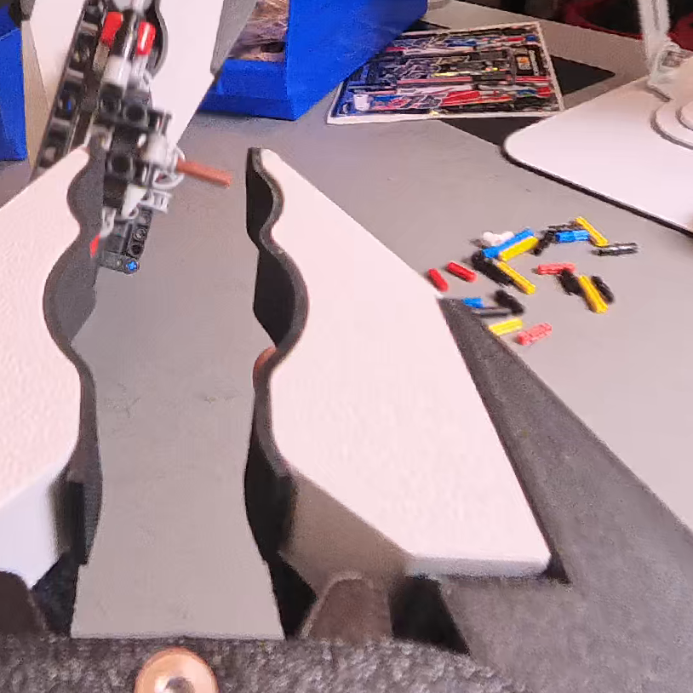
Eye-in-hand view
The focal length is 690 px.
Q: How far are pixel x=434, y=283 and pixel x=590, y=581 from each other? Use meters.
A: The distance is about 0.293 meters.
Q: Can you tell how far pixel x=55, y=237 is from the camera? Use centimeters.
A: Maybe 9.6 centimeters.
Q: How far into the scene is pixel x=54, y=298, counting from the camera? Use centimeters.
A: The camera is 8.7 centimeters from pixel x=54, y=298.
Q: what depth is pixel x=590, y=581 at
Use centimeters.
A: 7.3 centimeters or so.
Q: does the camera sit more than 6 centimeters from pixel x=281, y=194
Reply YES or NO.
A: YES
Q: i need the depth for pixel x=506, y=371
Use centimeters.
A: The depth is 9.1 centimeters.
